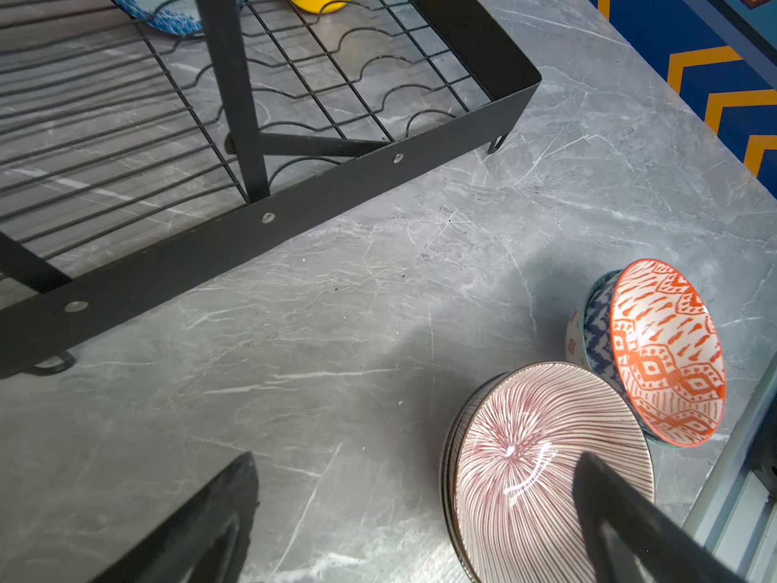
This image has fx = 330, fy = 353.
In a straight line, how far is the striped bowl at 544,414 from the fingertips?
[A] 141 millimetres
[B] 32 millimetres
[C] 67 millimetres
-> [A]
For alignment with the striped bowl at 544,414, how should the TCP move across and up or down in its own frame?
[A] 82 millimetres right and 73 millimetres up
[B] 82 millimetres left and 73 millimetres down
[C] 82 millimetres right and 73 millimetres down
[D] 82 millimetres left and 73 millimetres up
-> [C]
